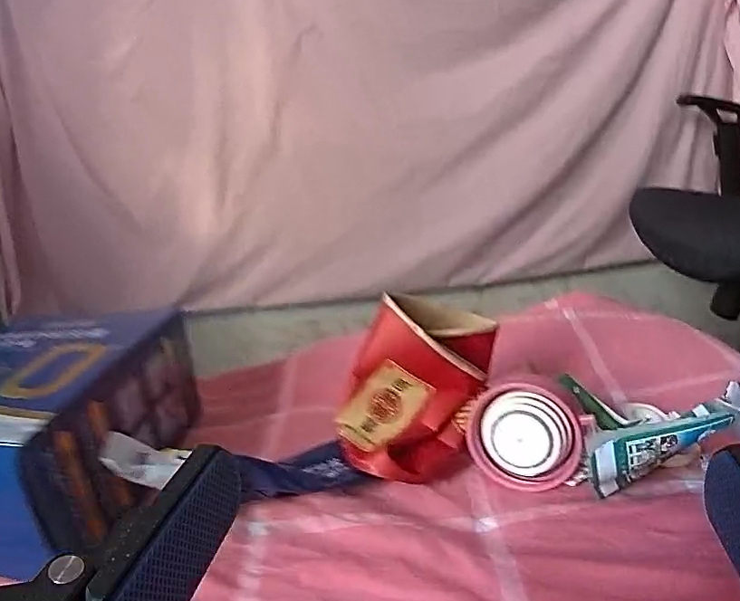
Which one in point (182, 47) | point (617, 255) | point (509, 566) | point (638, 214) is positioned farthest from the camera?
point (617, 255)

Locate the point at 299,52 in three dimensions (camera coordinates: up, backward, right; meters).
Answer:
(0.522, -1.094, -0.165)

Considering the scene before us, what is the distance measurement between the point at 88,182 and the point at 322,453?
1.13 metres

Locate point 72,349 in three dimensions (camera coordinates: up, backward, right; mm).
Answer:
(-26, -270, -162)

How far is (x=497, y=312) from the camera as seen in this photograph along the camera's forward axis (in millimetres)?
1318

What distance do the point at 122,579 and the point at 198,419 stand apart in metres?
0.29

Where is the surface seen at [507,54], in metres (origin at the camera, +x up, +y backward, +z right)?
(0.532, -1.089, 0.281)

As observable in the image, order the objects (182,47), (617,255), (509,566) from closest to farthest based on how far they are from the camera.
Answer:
(509,566), (182,47), (617,255)

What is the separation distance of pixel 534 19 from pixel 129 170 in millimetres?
952

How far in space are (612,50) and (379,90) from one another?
0.52 m

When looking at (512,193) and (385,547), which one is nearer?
(385,547)

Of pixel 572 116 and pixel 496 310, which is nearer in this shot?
pixel 572 116

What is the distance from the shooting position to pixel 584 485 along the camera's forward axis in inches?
9.57

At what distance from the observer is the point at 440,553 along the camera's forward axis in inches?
8.38

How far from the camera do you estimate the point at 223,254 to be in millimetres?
1224

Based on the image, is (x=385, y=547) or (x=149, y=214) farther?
(x=149, y=214)

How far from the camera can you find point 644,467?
0.21 metres

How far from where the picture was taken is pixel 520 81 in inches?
43.38

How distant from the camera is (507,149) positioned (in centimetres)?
114.6

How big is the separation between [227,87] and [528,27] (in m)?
0.66

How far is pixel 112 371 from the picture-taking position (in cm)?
25.0

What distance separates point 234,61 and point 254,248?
415 millimetres

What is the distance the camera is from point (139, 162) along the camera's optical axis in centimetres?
114.6
